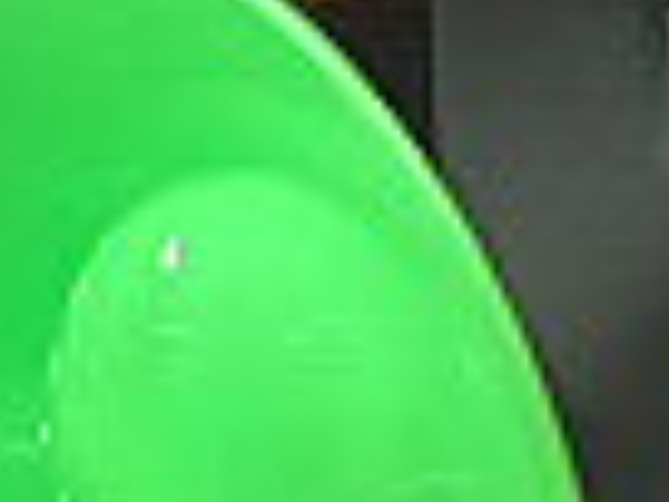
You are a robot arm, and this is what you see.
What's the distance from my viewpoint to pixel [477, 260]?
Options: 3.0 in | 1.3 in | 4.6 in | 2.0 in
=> 4.6 in
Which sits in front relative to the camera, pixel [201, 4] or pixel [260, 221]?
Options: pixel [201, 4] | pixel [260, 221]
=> pixel [201, 4]
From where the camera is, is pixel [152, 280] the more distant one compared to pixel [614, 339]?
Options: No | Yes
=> No
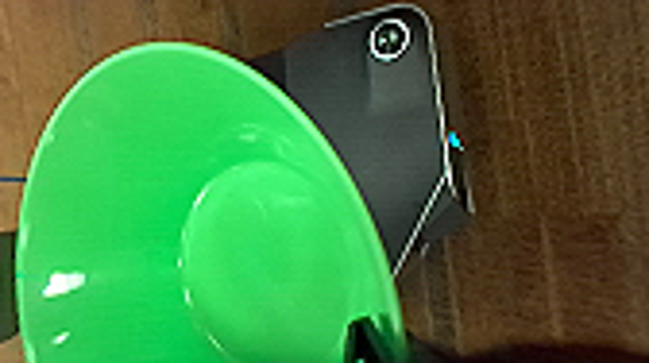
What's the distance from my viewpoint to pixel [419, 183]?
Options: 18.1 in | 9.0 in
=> 18.1 in
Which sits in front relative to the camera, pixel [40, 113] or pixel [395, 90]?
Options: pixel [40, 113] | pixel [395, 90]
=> pixel [395, 90]
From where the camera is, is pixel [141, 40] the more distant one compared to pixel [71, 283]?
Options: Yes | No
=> Yes
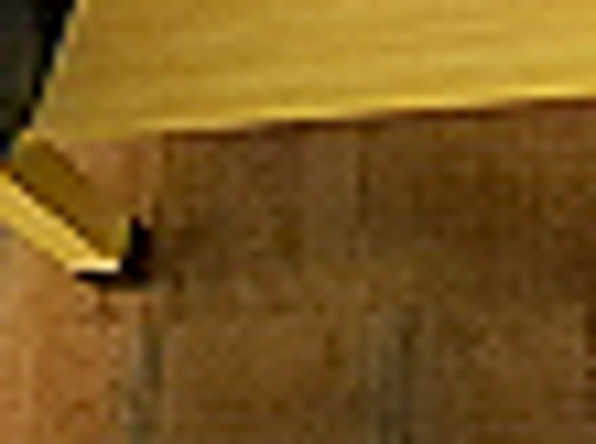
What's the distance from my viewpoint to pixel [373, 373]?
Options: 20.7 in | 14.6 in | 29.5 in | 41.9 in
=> 41.9 in
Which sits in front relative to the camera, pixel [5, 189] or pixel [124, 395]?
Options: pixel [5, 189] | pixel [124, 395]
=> pixel [5, 189]
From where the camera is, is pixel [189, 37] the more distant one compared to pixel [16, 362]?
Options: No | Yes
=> No
